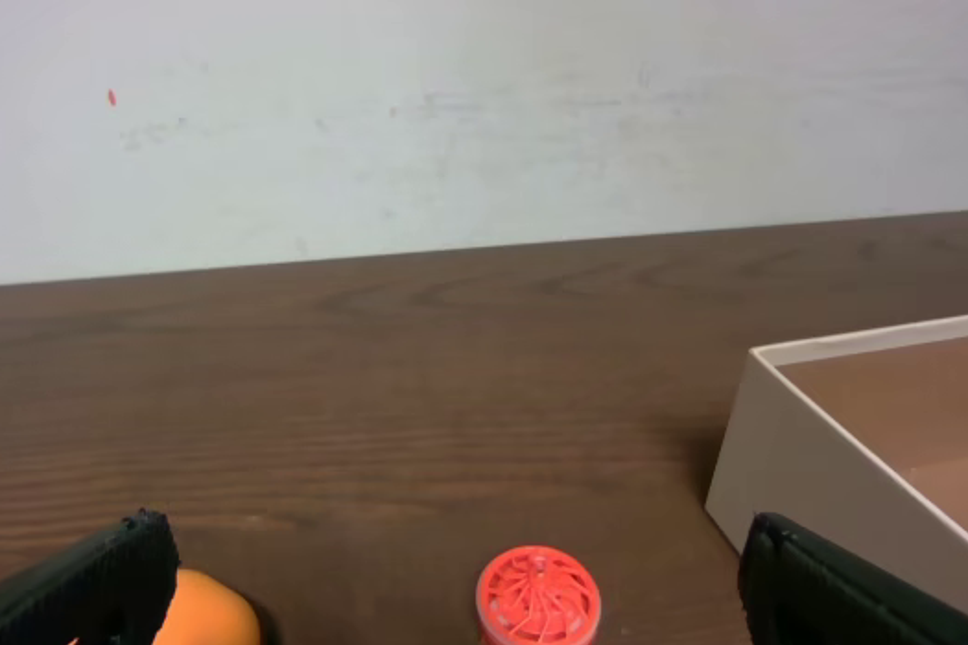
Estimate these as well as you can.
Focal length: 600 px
If the camera were pointing due north, would the red round toy at pixel <541, 603> be west or east of the orange toy at pixel <214, 623>?
=> East
If someone who confuses left with right were asked to point at the object on the left here, which would they point at, the red round toy at pixel <541, 603> or the orange toy at pixel <214, 623>?
=> The red round toy
